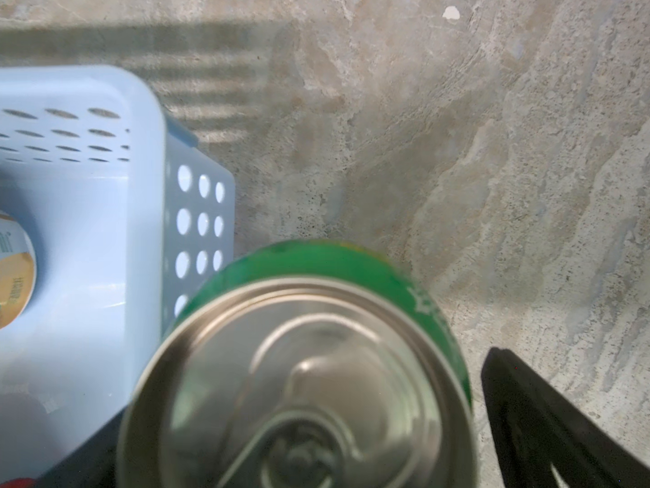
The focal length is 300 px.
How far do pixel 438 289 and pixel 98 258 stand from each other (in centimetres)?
18.3

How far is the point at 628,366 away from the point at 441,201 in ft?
0.397

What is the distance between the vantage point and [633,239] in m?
0.151

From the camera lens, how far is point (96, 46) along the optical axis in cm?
19.0

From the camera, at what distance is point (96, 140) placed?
5.27 inches

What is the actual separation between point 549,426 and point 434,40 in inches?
7.06

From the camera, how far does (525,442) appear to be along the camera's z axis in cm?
7.1

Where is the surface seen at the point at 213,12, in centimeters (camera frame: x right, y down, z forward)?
(-6.6, -12.9, 18.4)

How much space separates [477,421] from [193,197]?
110 millimetres

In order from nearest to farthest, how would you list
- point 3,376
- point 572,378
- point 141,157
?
point 141,157, point 572,378, point 3,376

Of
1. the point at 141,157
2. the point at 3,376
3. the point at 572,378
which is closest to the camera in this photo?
the point at 141,157

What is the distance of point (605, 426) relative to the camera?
145 millimetres

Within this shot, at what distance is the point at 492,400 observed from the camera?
0.083 m

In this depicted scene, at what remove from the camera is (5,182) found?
0.180m

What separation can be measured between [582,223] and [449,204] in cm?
7.0

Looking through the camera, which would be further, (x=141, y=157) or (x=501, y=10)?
(x=501, y=10)

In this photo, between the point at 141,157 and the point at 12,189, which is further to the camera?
the point at 12,189

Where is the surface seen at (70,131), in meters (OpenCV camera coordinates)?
(-0.100, -0.041, 0.125)

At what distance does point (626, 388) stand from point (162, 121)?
227mm

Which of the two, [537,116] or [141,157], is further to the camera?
[537,116]

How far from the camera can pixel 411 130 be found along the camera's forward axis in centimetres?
16.4

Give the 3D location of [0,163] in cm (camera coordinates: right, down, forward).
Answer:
(-17.5, -4.0, 17.3)

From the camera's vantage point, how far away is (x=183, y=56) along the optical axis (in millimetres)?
183
